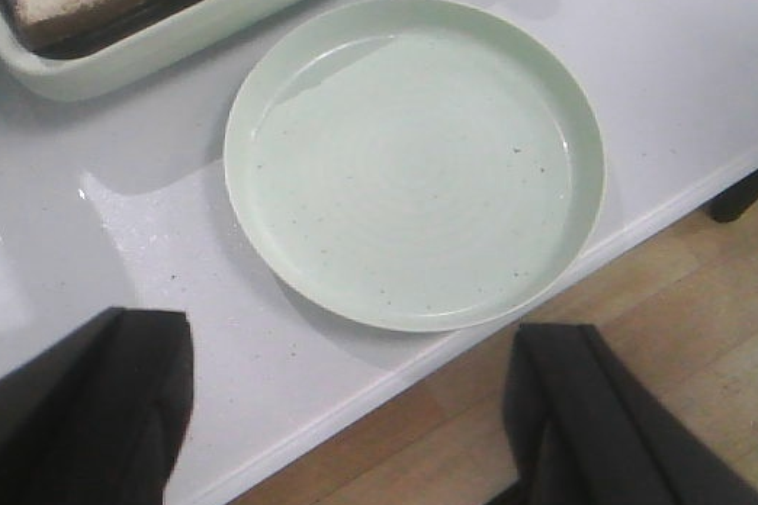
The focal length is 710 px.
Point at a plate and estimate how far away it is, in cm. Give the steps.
Pixel: (416, 154)
Opposite edges: (225, 164), (603, 164)
Apparent span = 603 - 225 = 378 px
Actual span: about 18.3 cm
Depth = focal length * actual span / apparent span = 710 * 18.3 / 378 = 34.4 cm
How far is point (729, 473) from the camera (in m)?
0.08
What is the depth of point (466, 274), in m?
0.33
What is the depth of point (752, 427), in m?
1.10
